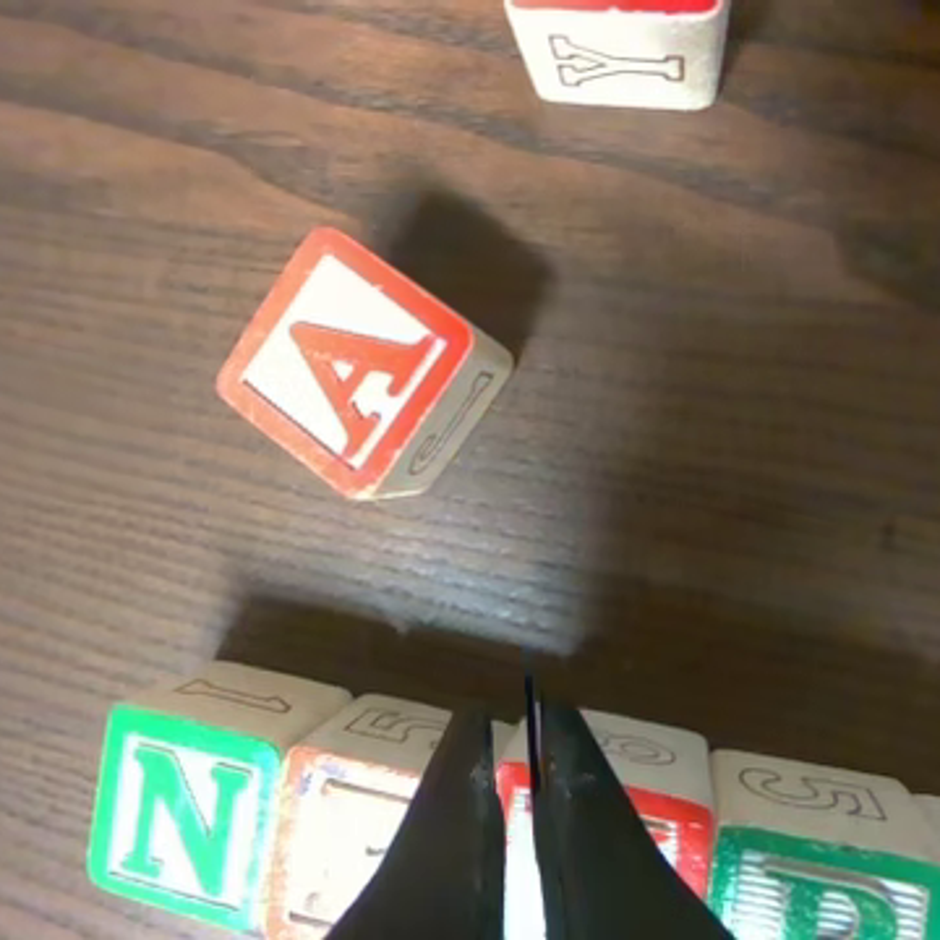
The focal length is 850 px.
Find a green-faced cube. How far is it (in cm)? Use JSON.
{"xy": [831, 870], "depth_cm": 10.7}
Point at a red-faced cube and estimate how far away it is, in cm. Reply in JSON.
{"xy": [627, 53], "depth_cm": 12.4}
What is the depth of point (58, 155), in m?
0.167
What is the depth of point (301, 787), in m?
0.122
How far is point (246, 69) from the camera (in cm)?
15.8
